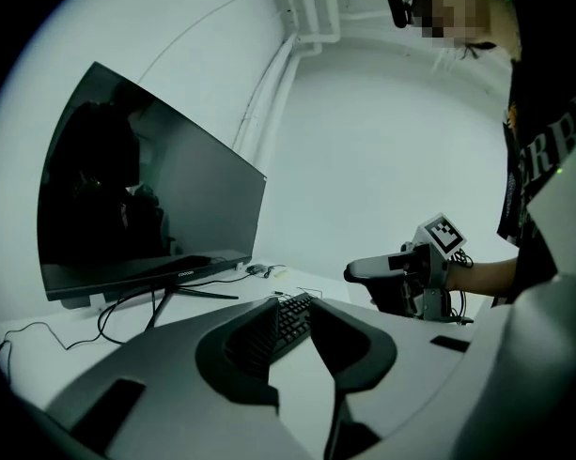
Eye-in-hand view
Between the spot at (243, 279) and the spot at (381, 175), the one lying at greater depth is the spot at (381, 175).
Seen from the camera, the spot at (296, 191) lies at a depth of 1004 mm.
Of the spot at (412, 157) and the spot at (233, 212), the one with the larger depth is the spot at (412, 157).
